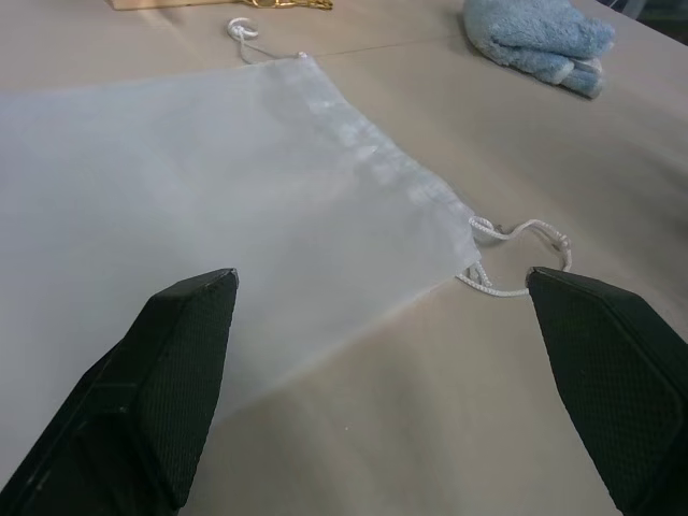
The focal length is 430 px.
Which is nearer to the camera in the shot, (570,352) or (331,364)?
(570,352)

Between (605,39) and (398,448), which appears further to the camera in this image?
(605,39)

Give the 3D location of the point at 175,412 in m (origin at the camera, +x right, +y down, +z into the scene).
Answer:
(-0.026, 0.024, 0.066)

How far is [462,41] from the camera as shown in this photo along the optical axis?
0.417m

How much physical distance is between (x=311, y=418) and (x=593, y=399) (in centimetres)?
9.3

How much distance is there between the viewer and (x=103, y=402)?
0.188 ft

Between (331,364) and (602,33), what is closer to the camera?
(331,364)

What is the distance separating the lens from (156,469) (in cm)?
6.1

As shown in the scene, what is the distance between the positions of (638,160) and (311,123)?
0.247 m

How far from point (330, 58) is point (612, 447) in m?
0.336

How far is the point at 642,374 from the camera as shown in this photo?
0.062m

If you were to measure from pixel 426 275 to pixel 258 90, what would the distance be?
0.578ft

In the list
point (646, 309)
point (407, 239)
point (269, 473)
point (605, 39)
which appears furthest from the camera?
point (605, 39)

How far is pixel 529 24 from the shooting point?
1.274 ft

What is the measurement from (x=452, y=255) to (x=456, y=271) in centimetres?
1.0

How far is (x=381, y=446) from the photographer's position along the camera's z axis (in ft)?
0.462

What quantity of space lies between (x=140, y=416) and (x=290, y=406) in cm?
9.2

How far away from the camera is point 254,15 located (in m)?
0.369

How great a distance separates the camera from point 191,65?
0.292m

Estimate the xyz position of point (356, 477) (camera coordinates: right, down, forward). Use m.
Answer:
(0.004, 0.069, 0.133)

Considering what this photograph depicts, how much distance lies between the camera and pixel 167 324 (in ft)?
0.225

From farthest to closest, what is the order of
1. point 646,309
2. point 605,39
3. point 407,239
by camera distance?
point 605,39, point 407,239, point 646,309

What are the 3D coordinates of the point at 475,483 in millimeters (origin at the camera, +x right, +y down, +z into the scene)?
(42, 73, 137)
